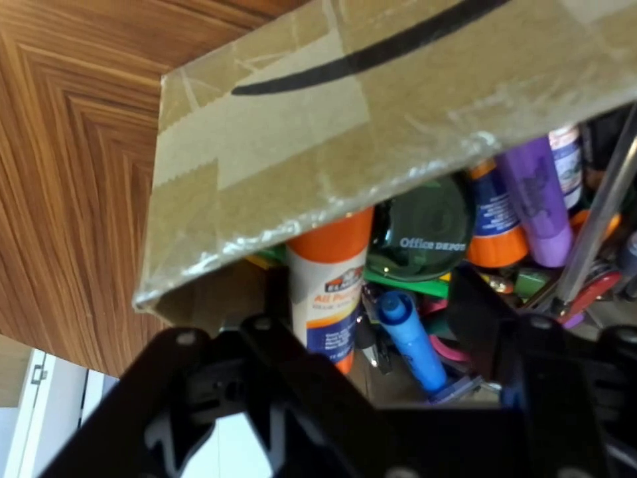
measured depth of the box at 306,140:
13.4 cm.
depth at pixel 435,77:
12.6 cm.
3D dist pixel 213,295 to the box at 306,140:
6.4 cm.
the blue marker at 409,342 camera range:
24.4 cm.
distance from the purple marker at 531,200 to the table at 48,133:
19.6 cm.
which farther the orange glue stick at 328,293 or the table at 48,133:
The table.
camera-nearest of pixel 277,176 and pixel 474,170:
Pixel 277,176.
distance from the orange glue stick at 328,293 to the blue marker at 409,342:
9.7 cm.
